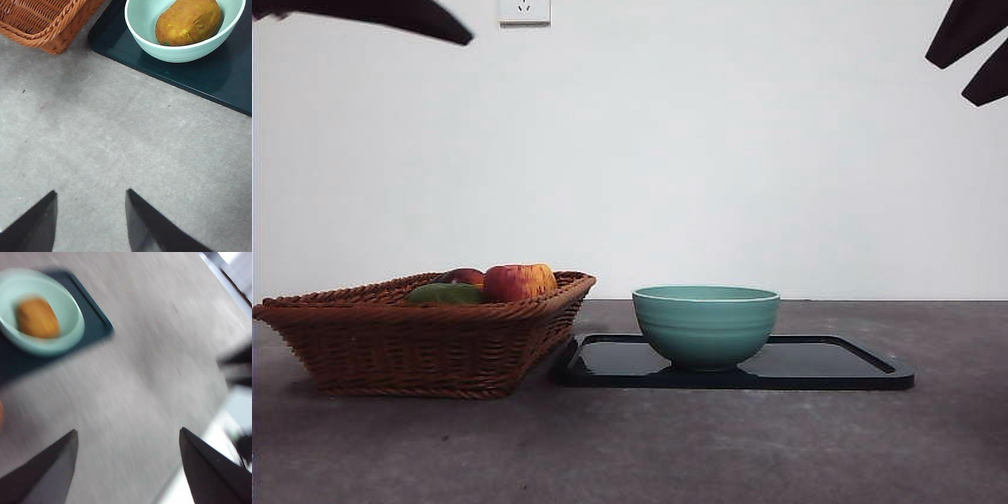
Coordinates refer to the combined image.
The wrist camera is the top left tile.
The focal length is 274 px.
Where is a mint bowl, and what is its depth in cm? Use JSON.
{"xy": [182, 50], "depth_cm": 27.0}
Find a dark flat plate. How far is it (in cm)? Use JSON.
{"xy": [231, 79], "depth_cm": 29.8}
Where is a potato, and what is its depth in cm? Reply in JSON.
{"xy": [189, 19], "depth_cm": 28.8}
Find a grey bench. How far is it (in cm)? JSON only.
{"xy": [73, 146], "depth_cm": 32.6}
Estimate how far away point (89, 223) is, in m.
0.287
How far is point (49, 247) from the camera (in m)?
0.107
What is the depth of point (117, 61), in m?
0.355
